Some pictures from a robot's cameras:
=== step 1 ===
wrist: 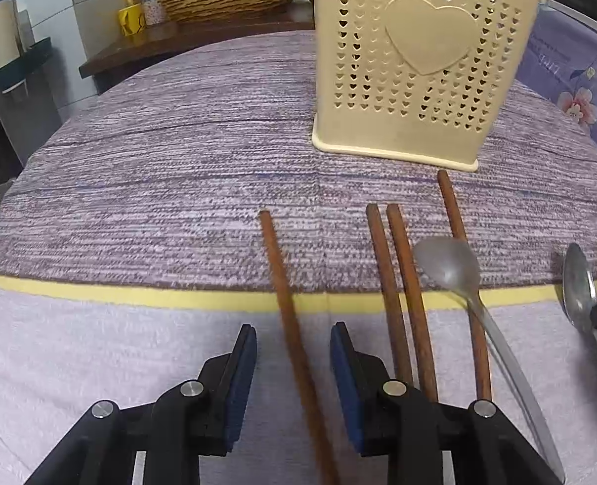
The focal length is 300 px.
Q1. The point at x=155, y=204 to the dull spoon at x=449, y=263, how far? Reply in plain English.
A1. Around 182 mm.

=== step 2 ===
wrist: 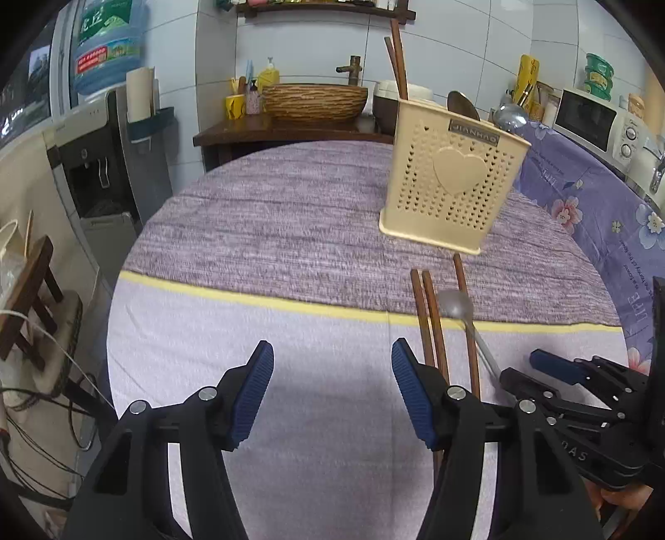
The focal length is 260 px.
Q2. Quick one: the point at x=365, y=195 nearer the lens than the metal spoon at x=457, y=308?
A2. No

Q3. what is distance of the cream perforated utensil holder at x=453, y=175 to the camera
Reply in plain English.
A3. Around 221 mm.

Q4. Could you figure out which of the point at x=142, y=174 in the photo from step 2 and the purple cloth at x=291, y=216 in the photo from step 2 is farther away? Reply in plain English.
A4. Farther: the point at x=142, y=174 in the photo from step 2

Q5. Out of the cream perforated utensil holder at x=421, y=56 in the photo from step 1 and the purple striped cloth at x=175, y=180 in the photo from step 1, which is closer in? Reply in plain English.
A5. The cream perforated utensil holder is the nearer one.

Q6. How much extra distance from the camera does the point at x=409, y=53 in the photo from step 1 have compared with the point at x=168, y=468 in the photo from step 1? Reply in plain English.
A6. I'd say 102 mm.

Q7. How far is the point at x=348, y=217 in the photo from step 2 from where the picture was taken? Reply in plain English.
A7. Maybe 314 mm.

